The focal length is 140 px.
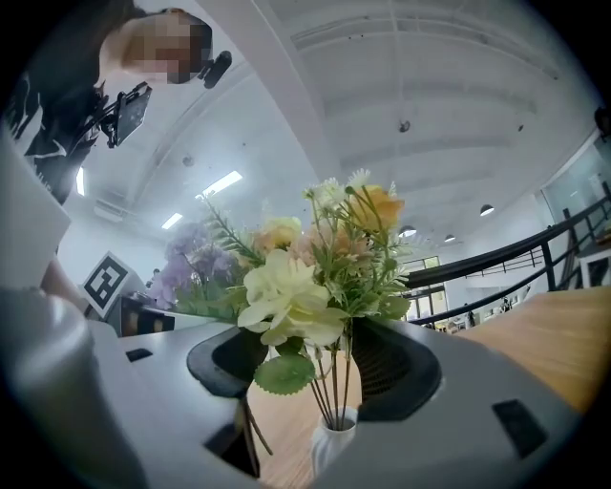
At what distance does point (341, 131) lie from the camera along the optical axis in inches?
88.06

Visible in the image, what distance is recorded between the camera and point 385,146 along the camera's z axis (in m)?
2.523

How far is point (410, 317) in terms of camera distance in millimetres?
5585

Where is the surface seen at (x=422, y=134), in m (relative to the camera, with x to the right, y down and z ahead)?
(2.441, -2.300, 2.087)

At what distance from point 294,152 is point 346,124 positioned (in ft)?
3.671

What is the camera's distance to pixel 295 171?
312.8cm

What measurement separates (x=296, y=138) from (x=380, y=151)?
103.83 inches

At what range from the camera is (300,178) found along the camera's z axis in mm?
3345

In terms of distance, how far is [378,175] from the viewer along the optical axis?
10.838 ft

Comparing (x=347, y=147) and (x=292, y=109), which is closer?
(x=292, y=109)

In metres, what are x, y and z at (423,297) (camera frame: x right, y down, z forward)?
(5.678, 2.601, 5.614)

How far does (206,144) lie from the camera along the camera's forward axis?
79.69 inches

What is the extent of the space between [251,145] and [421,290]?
337.96 inches

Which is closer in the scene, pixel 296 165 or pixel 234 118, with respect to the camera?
pixel 234 118

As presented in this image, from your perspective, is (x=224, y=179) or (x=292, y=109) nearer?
(x=292, y=109)

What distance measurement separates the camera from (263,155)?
2.598 m

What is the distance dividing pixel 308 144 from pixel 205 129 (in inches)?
81.95

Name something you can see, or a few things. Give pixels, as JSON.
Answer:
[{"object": "white vase", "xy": [332, 435]}]
